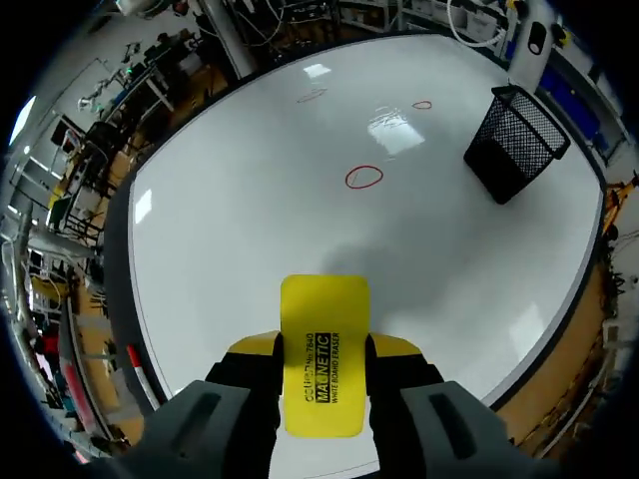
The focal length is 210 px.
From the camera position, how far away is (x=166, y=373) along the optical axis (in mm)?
175

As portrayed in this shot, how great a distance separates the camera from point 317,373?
3.48 inches

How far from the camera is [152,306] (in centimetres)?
20.4

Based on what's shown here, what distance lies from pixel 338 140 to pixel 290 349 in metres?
0.210

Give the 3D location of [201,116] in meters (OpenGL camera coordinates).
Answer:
(-0.235, 0.244, -0.296)

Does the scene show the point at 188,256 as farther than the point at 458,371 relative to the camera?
Yes

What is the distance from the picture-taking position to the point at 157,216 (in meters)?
0.243

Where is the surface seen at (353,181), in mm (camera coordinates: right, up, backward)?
(29, 61, -198)

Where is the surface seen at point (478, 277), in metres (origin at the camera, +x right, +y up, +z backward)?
(0.140, -0.031, -0.152)

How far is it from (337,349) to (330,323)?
0.044 feet

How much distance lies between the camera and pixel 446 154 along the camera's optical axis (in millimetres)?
189

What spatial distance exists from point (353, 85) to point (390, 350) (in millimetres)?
323

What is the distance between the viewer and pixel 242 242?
7.92 inches

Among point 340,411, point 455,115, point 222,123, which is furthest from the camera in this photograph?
point 222,123

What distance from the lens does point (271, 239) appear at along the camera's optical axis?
19.6 centimetres

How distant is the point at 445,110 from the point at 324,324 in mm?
295

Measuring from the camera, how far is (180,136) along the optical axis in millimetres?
293

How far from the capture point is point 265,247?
0.640 ft

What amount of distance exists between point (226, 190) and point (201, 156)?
0.100 meters

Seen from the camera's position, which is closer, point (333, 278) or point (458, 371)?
point (333, 278)

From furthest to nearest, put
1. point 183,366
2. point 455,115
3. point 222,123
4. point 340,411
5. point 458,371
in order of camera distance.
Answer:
point 222,123 > point 455,115 > point 183,366 > point 458,371 > point 340,411

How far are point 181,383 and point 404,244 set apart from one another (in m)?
0.298

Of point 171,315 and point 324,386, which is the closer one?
point 324,386
